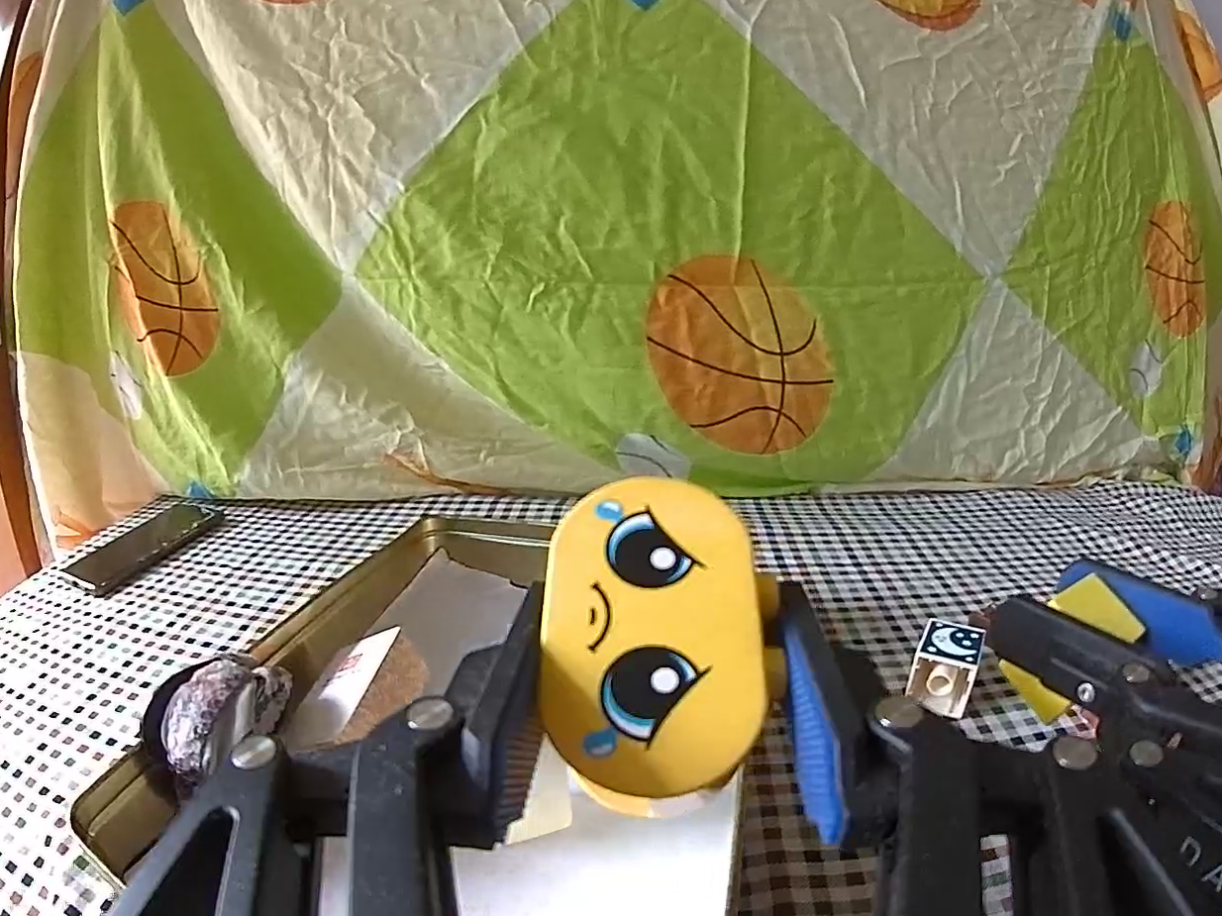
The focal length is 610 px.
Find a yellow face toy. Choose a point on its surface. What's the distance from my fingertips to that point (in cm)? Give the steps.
Where the fingertips would meet: pixel (663, 603), depth ≈ 13.1 cm
Yellow face toy: pixel (646, 644), depth ≈ 9.7 cm
Ahead = object depth - fingertip depth = 9.7 - 13.1 = -3.4 cm
Right of the fingertips ≈ -0.3 cm
Down from the fingertips ≈ -0.2 cm
Total distance = √(ahead² + right² + down²) = √((-3.4)² + (-0.3)² + (-0.2)²) = 3.4 cm
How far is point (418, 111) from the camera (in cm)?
38.2
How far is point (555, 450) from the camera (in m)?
0.494
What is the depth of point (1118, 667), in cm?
9.7
